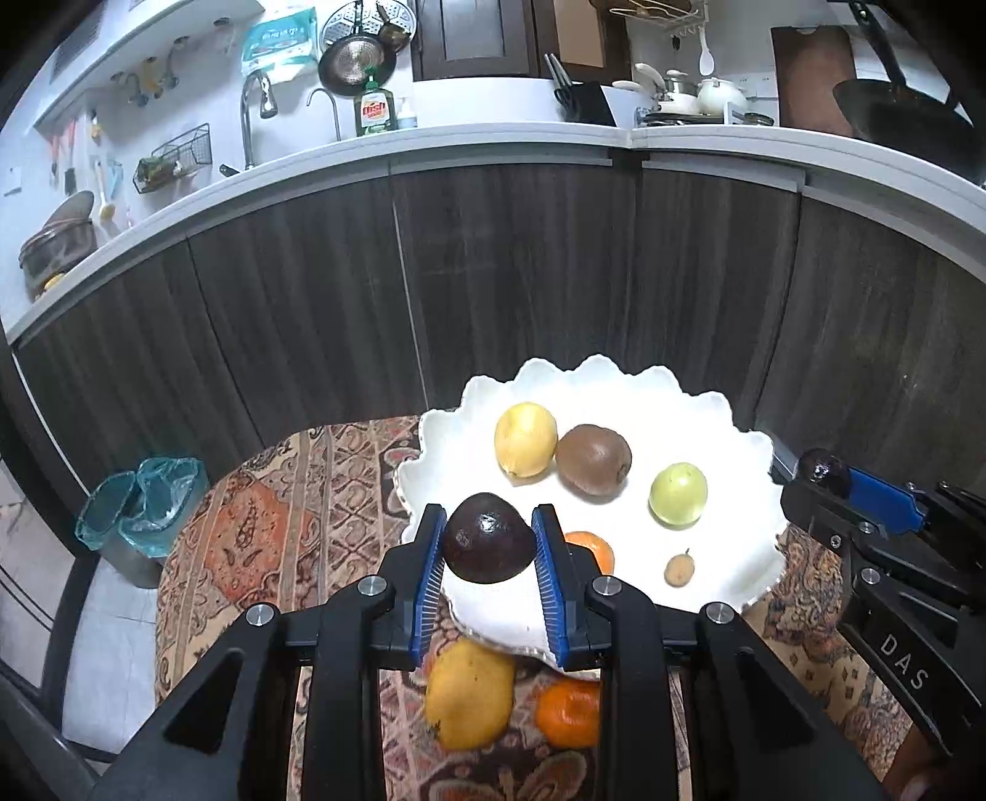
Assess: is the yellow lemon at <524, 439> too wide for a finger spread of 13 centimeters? no
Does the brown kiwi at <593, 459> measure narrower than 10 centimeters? yes
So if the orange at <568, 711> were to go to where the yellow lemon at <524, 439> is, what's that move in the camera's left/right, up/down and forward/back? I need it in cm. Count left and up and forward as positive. [+1.3, +13.3, +14.8]
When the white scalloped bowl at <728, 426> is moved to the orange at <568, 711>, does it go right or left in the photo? left
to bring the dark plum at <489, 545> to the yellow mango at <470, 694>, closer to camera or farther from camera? farther
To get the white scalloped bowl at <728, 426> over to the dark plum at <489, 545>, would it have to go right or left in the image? left
